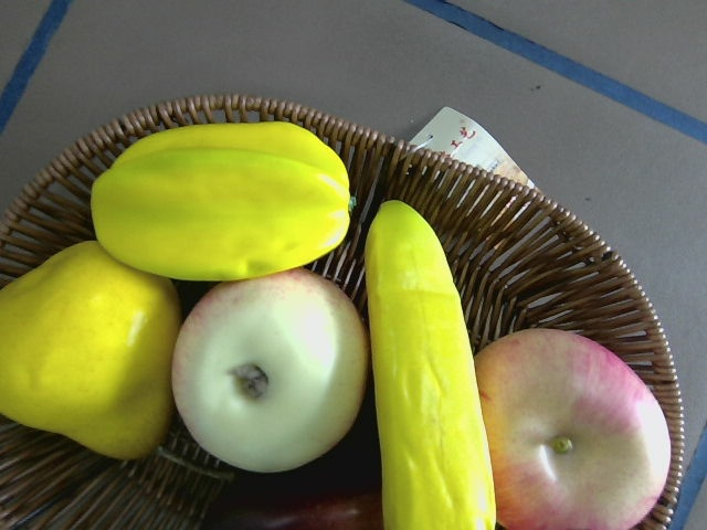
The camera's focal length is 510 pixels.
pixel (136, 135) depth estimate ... 221 mm
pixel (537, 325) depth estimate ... 250 mm
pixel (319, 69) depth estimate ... 266 mm
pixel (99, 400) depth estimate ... 187 mm
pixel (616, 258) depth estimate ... 218 mm
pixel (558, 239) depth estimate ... 226 mm
